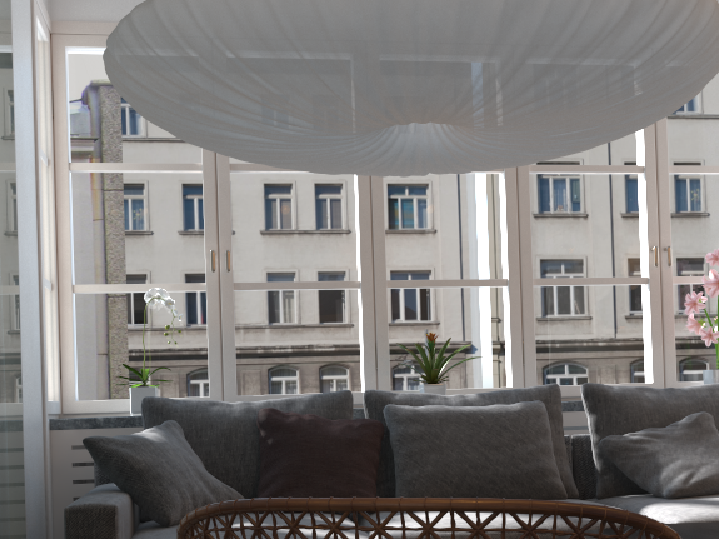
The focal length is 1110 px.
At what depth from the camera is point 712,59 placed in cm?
247

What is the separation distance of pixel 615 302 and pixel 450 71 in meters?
53.1

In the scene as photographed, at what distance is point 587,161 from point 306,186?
1530 centimetres

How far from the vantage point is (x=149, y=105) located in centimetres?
262

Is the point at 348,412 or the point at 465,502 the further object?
the point at 348,412

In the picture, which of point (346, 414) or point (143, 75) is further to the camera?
point (346, 414)

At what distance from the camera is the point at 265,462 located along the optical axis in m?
4.09

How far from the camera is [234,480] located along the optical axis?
13.4 ft

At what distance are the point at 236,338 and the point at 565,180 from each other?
1960 cm

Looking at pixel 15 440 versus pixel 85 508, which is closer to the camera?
pixel 85 508

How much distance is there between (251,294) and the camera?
61.0 m

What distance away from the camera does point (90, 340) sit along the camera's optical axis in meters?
60.8

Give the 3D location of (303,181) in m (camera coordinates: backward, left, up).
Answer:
(-61.06, 3.03, 4.68)

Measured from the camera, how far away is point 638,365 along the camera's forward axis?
52.9 metres

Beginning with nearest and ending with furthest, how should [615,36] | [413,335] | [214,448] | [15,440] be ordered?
1. [615,36]
2. [15,440]
3. [214,448]
4. [413,335]

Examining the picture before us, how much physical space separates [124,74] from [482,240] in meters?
26.8

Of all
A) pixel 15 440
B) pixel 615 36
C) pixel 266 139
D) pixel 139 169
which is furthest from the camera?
pixel 139 169

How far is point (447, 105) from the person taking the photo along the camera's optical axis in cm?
239

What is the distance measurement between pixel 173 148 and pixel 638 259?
2604cm

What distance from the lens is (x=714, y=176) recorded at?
53039mm

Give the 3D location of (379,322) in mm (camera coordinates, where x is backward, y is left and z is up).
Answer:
(-5009, -91, -239)

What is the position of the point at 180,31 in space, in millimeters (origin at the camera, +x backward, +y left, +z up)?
(-2241, 348, 460)

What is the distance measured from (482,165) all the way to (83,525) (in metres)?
1.56
